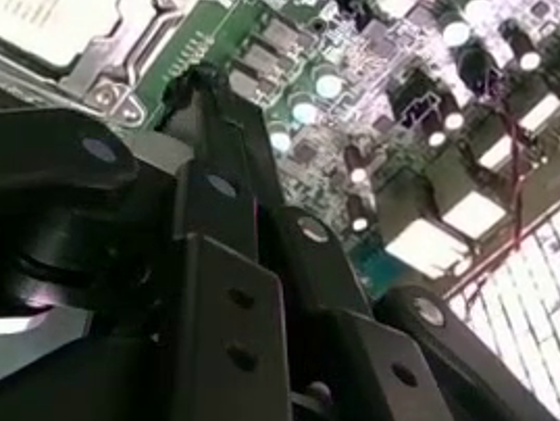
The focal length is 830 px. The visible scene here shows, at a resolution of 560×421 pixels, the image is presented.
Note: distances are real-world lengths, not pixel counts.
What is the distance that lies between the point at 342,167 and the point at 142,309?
200mm

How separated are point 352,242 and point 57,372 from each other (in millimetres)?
244

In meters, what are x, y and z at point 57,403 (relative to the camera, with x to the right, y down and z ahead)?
(-0.022, 0.019, 0.078)

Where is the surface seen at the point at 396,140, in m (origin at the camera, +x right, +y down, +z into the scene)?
(0.039, -0.024, 0.294)

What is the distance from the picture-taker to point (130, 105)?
0.28 m

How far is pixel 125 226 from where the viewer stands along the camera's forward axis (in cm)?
11.2

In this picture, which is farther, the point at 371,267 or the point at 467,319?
the point at 371,267

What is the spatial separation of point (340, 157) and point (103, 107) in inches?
3.35

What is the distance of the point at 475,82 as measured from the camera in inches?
10.44

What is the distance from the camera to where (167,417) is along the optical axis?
0.243 ft

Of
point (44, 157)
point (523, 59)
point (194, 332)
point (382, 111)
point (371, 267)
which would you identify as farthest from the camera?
point (371, 267)

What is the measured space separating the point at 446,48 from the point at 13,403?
0.733 ft

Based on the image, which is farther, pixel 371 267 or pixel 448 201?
pixel 371 267

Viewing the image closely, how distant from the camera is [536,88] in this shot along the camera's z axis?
0.902 ft

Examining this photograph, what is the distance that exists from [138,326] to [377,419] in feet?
0.10

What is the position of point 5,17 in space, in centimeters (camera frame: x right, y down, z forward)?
(-8.5, -6.0, 24.5)

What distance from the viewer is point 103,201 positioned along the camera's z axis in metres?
0.11

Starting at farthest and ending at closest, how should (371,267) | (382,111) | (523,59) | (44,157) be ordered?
(371,267) → (382,111) → (523,59) → (44,157)

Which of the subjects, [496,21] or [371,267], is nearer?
[496,21]

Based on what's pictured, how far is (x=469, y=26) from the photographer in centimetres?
25.9

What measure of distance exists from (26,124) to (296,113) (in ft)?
0.56

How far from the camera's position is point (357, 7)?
9.59 inches

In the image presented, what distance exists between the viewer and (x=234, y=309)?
92mm
